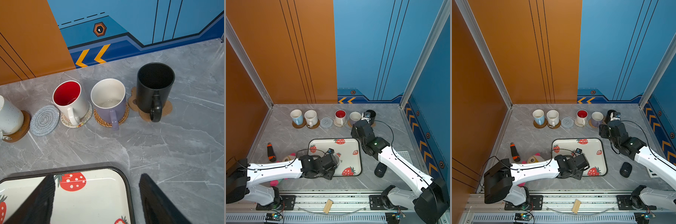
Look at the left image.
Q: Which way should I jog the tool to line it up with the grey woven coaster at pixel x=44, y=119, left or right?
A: left
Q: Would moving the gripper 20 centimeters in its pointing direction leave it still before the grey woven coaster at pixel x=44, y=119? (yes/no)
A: yes
